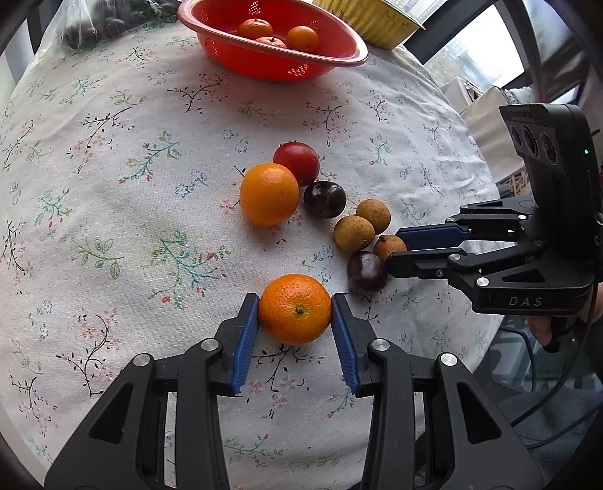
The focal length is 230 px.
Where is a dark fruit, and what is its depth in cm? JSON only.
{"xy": [323, 196], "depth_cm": 14.4}
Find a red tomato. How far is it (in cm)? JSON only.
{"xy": [296, 155], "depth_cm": 14.2}
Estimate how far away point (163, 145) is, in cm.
13.4
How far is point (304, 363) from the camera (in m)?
0.133
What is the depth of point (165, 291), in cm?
11.3
